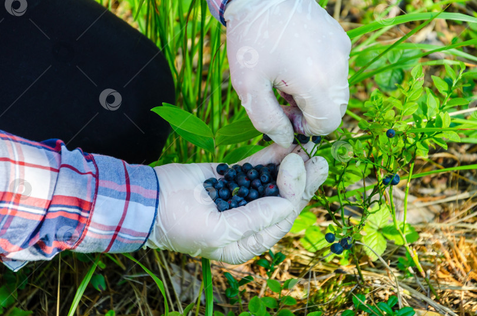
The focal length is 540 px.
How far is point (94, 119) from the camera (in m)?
0.56
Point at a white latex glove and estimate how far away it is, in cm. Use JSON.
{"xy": [239, 223], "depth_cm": 49.3}
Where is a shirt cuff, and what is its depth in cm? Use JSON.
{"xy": [120, 208], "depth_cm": 48.8}
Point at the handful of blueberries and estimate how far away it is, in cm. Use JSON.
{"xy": [242, 185], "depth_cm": 50.7}
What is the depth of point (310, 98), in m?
0.48
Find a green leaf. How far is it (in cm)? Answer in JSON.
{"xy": [184, 120], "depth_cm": 49.3}
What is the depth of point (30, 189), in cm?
44.5
